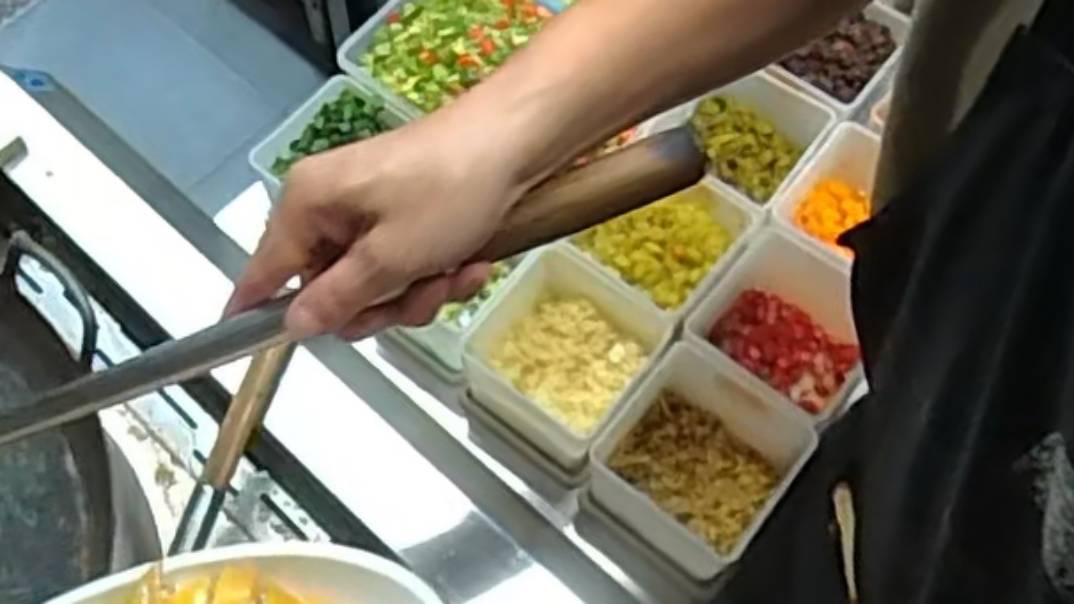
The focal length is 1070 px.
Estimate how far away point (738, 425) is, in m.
0.711
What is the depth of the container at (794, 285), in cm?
80.3
